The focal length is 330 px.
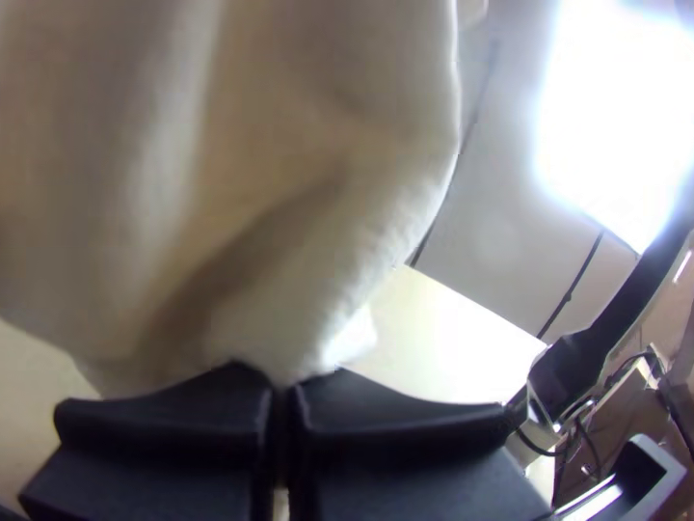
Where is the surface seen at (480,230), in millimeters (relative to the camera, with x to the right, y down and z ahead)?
(527, -117, 1227)

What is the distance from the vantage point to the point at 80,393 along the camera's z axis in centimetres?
19.7

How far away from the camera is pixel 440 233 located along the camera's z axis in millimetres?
1268

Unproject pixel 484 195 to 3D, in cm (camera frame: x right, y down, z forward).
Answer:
(52.5, -24.0, 116.6)

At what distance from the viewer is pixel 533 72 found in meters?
0.909

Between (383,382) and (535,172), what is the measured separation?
1098 millimetres

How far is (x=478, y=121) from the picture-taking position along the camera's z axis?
1.053 m

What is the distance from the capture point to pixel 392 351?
1.294ft

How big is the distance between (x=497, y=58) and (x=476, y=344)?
1.011 m

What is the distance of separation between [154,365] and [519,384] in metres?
0.480

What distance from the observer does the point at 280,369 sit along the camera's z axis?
0.245ft

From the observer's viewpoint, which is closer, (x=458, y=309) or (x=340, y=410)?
(x=340, y=410)

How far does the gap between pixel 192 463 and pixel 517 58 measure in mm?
1310

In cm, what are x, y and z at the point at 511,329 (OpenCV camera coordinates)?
(30.1, 11.9, 54.0)

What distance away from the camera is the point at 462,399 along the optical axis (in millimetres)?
359

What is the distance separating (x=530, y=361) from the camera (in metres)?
0.477

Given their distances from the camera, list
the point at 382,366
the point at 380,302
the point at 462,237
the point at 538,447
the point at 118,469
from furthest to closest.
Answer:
the point at 462,237
the point at 380,302
the point at 382,366
the point at 538,447
the point at 118,469

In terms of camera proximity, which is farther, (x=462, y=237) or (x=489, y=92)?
(x=462, y=237)

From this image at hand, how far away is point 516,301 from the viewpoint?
131.8 cm

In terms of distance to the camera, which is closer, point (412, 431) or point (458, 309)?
point (412, 431)

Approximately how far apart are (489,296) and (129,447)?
1.459 m

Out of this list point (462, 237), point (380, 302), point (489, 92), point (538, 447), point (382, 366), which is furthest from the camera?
point (462, 237)

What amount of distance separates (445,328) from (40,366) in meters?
0.506
